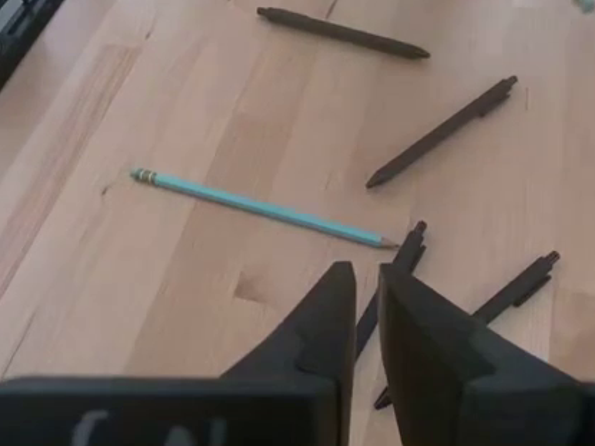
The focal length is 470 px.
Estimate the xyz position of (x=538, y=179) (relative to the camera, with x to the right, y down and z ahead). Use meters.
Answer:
(0.164, -0.029, 0.309)

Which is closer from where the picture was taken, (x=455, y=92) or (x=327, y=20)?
(x=455, y=92)

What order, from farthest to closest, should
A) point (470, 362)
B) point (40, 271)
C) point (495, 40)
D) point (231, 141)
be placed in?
1. point (495, 40)
2. point (231, 141)
3. point (40, 271)
4. point (470, 362)

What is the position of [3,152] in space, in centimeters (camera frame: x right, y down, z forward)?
(-21.1, -5.1, 34.1)

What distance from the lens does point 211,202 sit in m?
0.31

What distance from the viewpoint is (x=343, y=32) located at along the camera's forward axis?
14.44 inches

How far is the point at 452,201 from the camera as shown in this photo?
12.02 inches

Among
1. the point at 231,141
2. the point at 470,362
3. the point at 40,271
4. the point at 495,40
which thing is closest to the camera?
the point at 470,362

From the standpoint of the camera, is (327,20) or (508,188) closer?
(508,188)

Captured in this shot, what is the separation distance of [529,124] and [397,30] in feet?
0.42

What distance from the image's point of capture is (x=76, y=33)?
390mm

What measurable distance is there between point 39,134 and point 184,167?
0.12m

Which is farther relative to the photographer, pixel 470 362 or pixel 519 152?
pixel 519 152

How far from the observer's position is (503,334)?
0.877 ft

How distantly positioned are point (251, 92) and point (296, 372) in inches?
12.47

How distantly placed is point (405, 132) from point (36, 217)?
25.9 centimetres

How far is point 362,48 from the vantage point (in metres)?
0.37

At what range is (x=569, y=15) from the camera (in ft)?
1.22

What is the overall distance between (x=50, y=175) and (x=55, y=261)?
0.219 ft

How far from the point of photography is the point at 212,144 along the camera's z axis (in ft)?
1.09

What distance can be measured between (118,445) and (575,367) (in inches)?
11.28

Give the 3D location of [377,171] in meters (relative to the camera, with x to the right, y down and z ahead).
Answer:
(0.055, -0.035, 0.313)

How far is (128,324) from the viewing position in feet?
0.92
